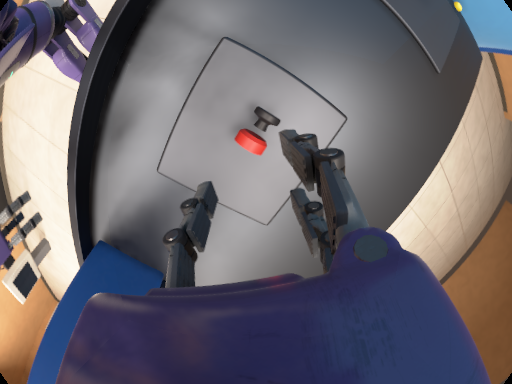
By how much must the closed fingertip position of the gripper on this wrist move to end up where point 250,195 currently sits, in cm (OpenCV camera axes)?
(-0.8, 0.8, 27.0)

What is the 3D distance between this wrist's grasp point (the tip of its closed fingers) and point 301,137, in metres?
0.06

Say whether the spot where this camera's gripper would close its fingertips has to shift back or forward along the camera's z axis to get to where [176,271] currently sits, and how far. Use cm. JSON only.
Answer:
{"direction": "back", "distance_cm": 7.0}

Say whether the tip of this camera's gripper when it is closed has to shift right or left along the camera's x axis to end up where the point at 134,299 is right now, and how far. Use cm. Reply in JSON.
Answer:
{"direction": "left", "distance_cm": 2.4}

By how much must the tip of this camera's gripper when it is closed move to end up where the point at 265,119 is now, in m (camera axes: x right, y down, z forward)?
(0.019, -0.114, 0.136)

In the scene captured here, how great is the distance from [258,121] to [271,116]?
0.03 m

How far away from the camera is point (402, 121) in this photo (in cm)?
35.4

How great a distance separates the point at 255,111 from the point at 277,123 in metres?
0.04

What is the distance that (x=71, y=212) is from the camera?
1.183 feet

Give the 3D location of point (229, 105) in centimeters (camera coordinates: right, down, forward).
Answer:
(-4.9, -16.0, 32.3)

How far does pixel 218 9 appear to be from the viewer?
0.24 metres

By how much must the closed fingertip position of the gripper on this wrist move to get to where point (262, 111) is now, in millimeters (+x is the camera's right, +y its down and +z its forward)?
(14, -127, 132)

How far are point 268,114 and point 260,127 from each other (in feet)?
0.09

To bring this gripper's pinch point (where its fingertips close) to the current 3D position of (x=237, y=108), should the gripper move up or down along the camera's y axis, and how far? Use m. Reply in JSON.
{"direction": "up", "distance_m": 0.155}

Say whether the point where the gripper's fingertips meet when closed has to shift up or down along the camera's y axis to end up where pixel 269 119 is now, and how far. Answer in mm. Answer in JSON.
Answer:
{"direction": "up", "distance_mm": 114}

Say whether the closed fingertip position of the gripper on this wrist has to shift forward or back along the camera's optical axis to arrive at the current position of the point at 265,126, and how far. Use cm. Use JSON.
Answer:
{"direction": "forward", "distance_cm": 15.5}

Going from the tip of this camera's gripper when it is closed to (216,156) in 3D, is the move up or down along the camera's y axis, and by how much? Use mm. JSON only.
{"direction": "up", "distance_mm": 72}

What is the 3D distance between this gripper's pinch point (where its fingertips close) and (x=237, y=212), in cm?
30.1

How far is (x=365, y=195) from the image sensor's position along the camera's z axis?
453 mm

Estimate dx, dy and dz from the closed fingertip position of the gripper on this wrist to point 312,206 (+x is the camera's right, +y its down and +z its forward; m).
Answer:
(0.047, 0.011, -0.009)
